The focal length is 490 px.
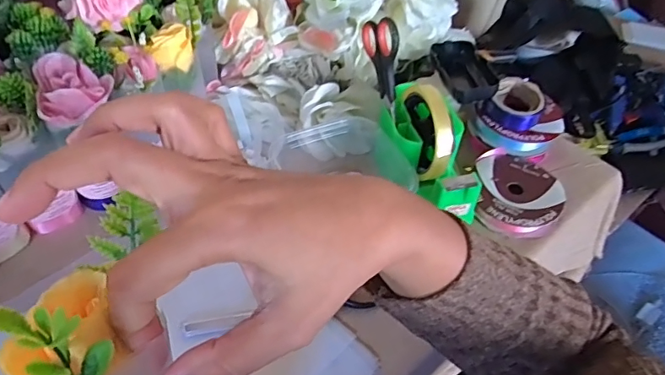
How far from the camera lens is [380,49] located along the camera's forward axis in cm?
46.0

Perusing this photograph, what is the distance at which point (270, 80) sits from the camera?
1.771 ft

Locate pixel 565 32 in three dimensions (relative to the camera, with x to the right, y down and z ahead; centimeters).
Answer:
(40.6, -26.9, 85.0)

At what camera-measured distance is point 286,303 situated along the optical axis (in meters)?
0.189

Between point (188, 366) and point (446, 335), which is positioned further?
point (446, 335)

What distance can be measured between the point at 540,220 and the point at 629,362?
19.3 centimetres

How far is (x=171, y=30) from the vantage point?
45.5 cm

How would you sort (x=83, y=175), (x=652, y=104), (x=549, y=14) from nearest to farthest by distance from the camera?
1. (x=83, y=175)
2. (x=549, y=14)
3. (x=652, y=104)

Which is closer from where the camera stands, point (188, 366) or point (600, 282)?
point (188, 366)

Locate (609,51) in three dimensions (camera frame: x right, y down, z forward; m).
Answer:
(0.489, -0.239, 0.862)

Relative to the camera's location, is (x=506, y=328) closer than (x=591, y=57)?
Yes

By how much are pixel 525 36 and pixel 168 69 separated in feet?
2.116

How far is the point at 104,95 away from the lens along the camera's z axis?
1.288ft

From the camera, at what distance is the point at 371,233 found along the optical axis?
21.0 cm

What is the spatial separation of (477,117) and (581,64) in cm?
44.8

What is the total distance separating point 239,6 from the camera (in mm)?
513

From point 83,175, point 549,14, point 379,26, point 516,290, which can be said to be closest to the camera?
point 83,175

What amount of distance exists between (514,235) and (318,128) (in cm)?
22.4

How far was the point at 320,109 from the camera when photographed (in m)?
0.510

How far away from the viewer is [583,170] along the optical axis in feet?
1.800

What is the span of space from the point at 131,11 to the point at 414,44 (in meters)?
0.309

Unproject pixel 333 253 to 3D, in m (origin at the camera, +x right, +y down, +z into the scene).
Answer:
(0.001, 0.027, 0.197)

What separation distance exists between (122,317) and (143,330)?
0.012m
